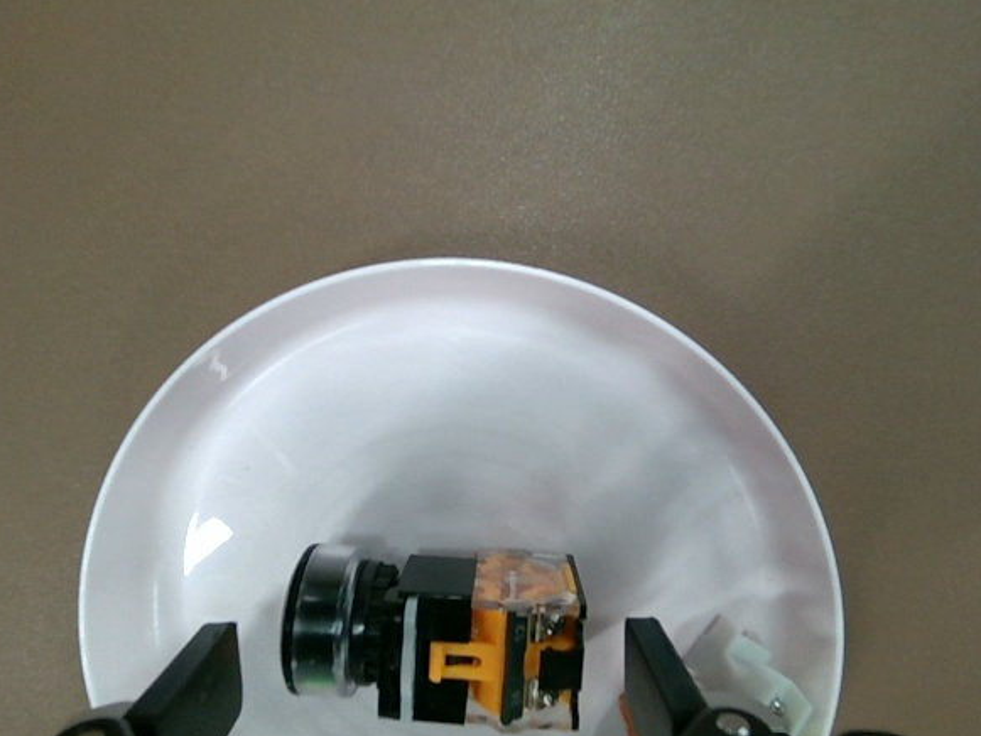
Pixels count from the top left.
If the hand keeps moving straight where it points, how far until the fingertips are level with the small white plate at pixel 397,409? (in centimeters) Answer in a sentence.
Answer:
To be level with the small white plate at pixel 397,409, the gripper must still advance 1.1 cm.
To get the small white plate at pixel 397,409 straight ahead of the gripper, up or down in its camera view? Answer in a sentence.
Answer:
In the camera picture, the jaws need to travel toward the small white plate at pixel 397,409 by going up.
